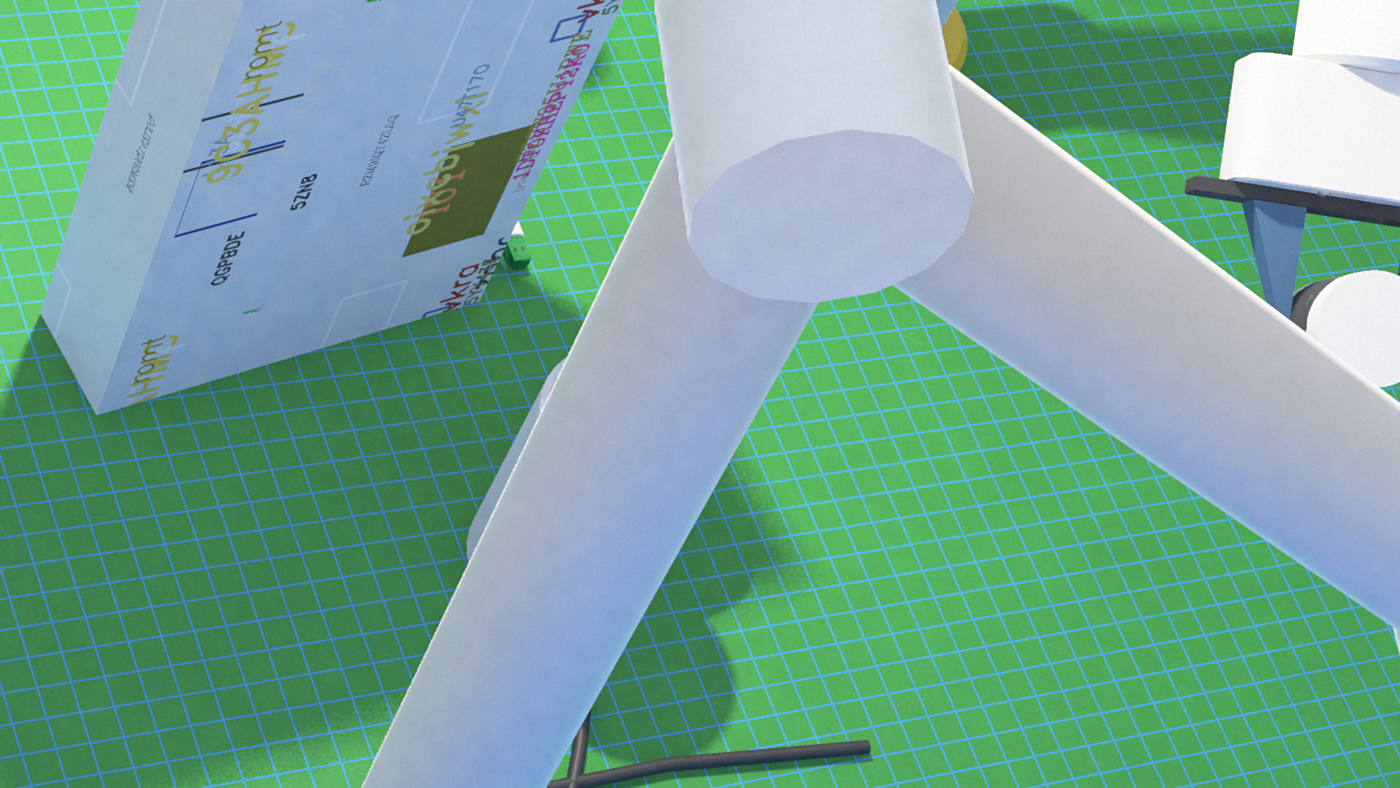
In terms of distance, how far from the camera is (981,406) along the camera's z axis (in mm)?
1566

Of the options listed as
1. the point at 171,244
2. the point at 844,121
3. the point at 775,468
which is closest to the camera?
the point at 844,121

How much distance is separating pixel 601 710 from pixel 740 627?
7.6 centimetres

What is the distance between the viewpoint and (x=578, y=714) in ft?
3.311

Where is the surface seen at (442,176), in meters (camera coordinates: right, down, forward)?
(-0.099, -0.083, 1.399)

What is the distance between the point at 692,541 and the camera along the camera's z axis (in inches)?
58.07

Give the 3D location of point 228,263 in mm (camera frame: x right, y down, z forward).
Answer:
(-177, -49, 1368)

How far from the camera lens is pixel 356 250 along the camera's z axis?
1.413 meters

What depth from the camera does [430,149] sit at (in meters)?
1.376

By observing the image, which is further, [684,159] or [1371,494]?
[1371,494]

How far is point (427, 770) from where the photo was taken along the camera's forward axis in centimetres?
103.2

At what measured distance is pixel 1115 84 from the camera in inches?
67.15

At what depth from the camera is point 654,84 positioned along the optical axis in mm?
1610

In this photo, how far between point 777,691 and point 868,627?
5.5 centimetres

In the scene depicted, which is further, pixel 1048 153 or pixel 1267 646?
pixel 1267 646

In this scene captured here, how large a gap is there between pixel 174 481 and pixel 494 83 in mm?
202

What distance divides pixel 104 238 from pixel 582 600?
0.471 meters
